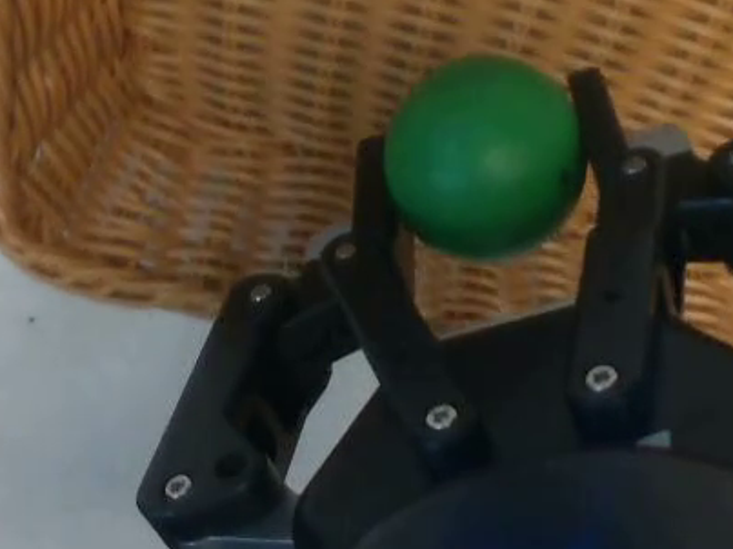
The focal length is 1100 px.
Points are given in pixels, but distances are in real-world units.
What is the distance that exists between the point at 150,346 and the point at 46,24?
14.9 centimetres

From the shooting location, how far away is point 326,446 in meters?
0.427

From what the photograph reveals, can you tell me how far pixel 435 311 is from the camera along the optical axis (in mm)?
318

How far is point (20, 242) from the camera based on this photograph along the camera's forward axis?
297mm

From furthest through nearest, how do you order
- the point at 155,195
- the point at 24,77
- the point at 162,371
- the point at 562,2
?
the point at 162,371, the point at 155,195, the point at 562,2, the point at 24,77

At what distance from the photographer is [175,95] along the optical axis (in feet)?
1.059

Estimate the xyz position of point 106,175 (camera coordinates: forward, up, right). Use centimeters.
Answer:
(31.8, 2.8, -7.5)

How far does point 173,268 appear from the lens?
1.019ft

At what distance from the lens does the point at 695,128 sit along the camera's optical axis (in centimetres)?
32.1

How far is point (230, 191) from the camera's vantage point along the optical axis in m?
0.326

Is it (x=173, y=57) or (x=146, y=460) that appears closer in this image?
(x=173, y=57)

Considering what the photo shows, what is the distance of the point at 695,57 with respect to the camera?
1.013 ft

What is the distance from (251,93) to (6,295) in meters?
0.130

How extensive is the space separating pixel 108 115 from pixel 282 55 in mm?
54

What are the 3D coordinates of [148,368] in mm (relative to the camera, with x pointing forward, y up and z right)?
(406, -35, -80)

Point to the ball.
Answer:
(484, 151)

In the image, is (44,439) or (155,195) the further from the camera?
(44,439)
